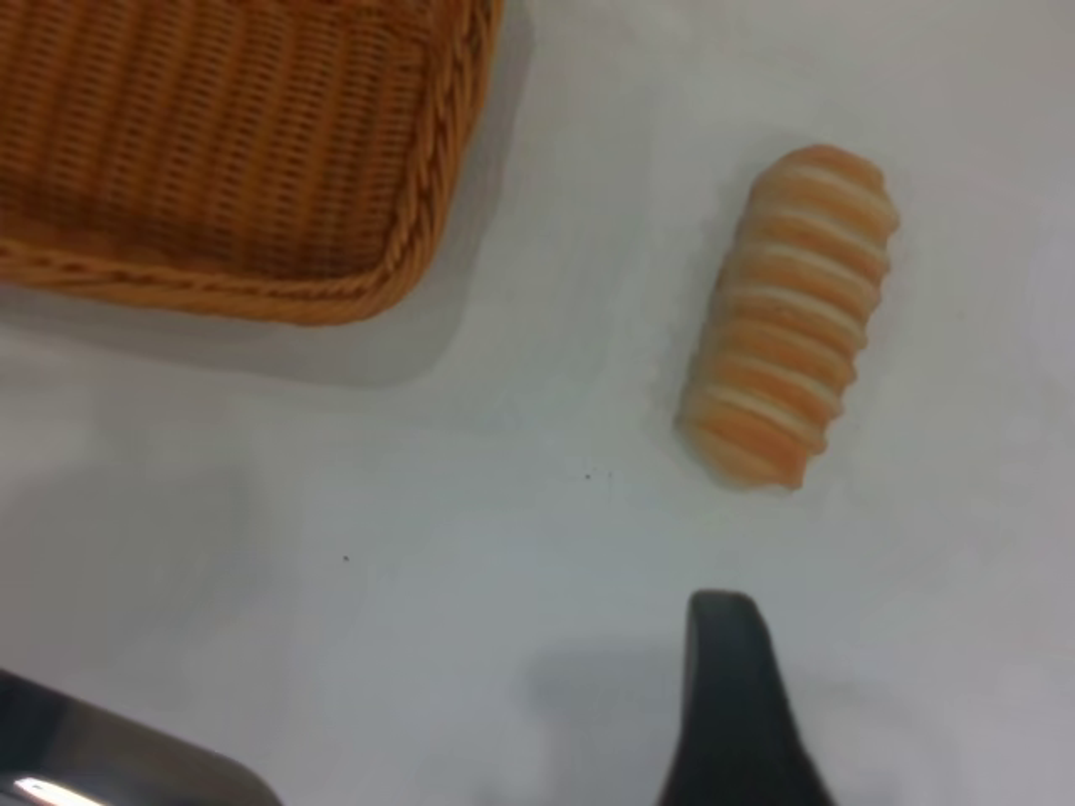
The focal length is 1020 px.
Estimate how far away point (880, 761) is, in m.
0.401
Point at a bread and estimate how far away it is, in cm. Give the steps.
Pixel: (788, 321)
Opposite edges: (738, 483), (841, 149)
Span in pixels = sqrt((841 - 738)^2 + (483 - 149)^2) = 350 px
True span ≈ 14.6 cm
Depth = focal length * true span / span in pixels = 1020 * 14.6 / 350 = 42.5 cm
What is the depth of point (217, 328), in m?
0.432
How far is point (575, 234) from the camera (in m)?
0.447
